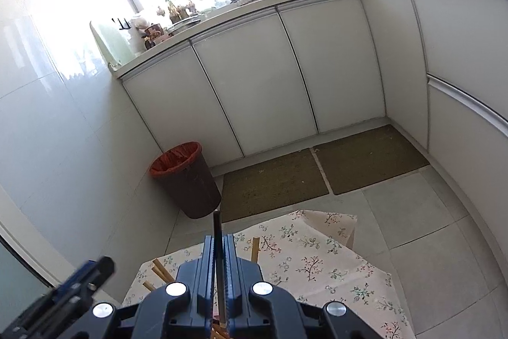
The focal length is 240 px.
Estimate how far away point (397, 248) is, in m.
0.562
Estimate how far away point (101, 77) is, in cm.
88.4
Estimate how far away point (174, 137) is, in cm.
118.4
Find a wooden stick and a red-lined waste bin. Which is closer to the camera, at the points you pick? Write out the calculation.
Wooden stick: at (166, 273), depth ≈ 30.8 cm
Red-lined waste bin: at (181, 171), depth ≈ 95.9 cm
Comparison: 30.8 < 95.9
Closer: wooden stick
